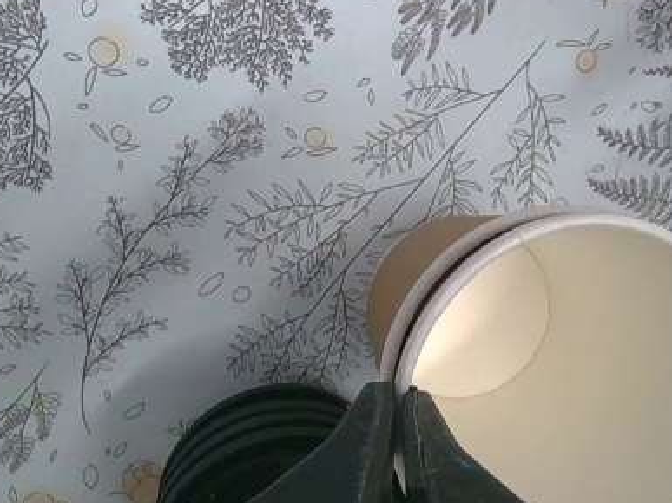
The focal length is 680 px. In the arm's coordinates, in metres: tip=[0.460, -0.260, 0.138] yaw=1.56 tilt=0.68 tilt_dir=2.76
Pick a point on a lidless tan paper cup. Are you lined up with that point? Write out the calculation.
Lidless tan paper cup: pixel (570, 339)
Spot straight below the gripper: (317, 295)
Offset right in the image ≈ 0.069 m
Offset up in the image ≈ -0.004 m
Image right, in the arm's axes = (cos(yaw), sin(yaw)) = (cos(1.56), sin(1.56)) = (0.011, 1.000)
Image up, in the arm's axes = (-sin(yaw), cos(yaw)) = (-1.000, 0.011)
Move = offset right · image right + offset up · image up = 0.069 · (0.011, 1.000) + (-0.004) · (-1.000, 0.011) = (0.005, 0.069) m
New position = tip + move = (0.460, -0.260) + (0.005, 0.069) = (0.465, -0.191) m
Length of the move = √(0.005² + 0.069²) = 0.069 m
Lined up (within 0.02 m)? 0.069 ≥ 0.02, so no
